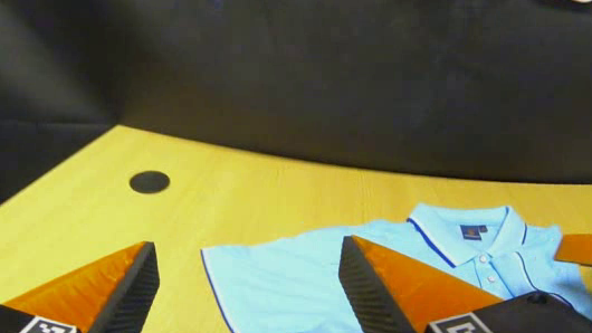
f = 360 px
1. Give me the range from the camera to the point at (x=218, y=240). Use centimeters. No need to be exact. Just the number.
36
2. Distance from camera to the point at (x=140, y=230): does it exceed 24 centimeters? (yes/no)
Yes.
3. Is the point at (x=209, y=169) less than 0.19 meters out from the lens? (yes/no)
No.
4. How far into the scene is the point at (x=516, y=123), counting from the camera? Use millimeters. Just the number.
442
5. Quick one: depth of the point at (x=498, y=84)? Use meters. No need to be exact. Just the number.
0.41
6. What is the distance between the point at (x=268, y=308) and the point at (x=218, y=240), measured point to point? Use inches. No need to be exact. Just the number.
4
